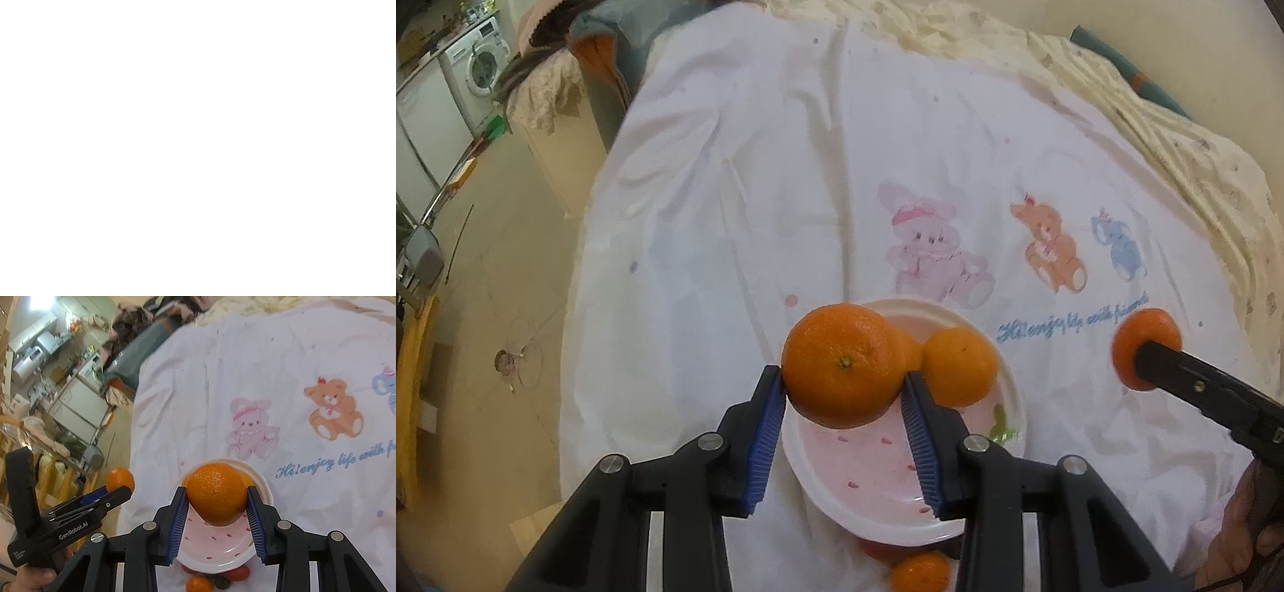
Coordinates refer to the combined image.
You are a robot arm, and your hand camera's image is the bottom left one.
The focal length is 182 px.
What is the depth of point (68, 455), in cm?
104.9
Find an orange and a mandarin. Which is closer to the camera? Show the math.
Orange: at (216, 494), depth ≈ 10.5 cm
Mandarin: at (199, 588), depth ≈ 20.8 cm
Compare the depths: 10.5 < 20.8
Answer: orange
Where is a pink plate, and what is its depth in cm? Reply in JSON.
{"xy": [221, 556], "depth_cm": 24.4}
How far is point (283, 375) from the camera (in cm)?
36.5
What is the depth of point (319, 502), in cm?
21.6
